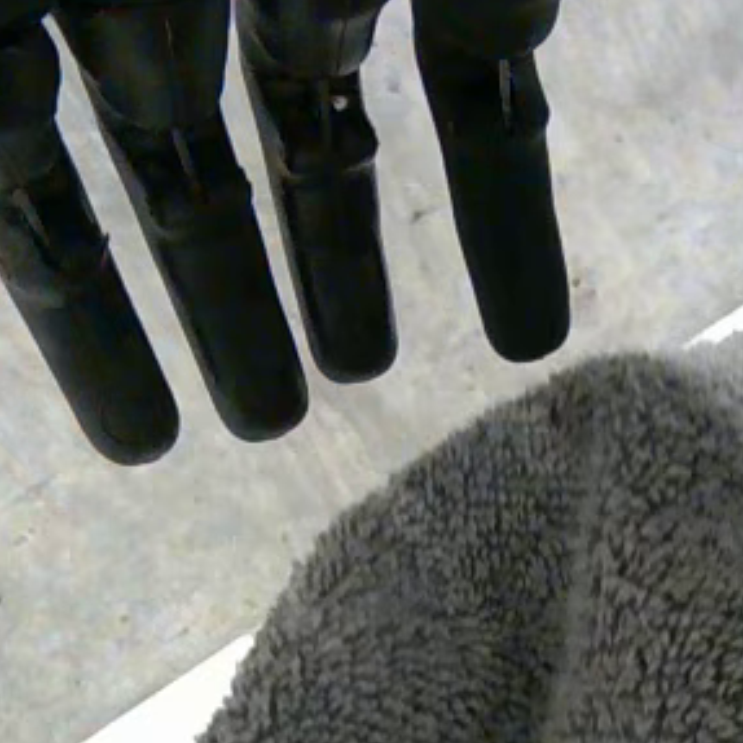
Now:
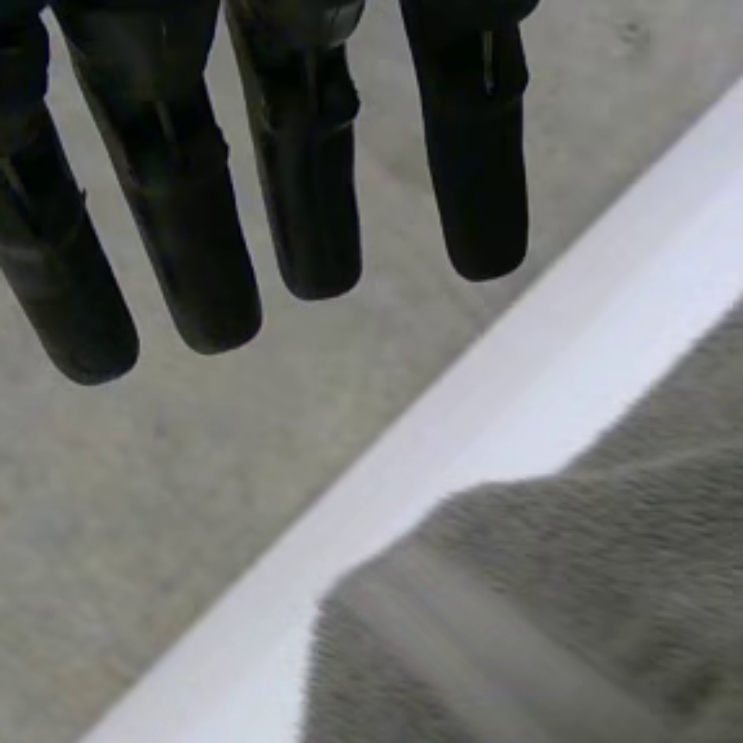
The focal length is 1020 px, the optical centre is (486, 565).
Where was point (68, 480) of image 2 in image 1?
out of view
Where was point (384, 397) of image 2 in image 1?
[244, 603]
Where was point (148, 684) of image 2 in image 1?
out of view
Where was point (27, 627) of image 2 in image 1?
out of view
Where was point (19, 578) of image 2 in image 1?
out of view
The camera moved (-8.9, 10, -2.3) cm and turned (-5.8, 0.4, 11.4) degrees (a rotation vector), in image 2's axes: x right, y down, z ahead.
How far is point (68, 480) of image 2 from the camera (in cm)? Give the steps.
Same point in image 1: out of view, so can't triangulate
Estimated depth: about 60.1 cm
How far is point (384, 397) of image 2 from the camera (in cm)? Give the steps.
Same point in image 1: (244, 603)
Lens distortion: small
With the camera's turn undone = (244, 603) rotated by (5.8, -0.4, -11.4) degrees = (239, 548)
Disparity in y = 548 - 397 = 151 px
Pixels from centre = 548 - 565 = -17 px
Depth = (focal length * move down - pixels from centre * move ahead) / disparity = (1020 * 10 - (-17) * (-2.3)) / 151 = (10200 - 39.1) / 151 = 10160.9 / 151 = 67.3 cm
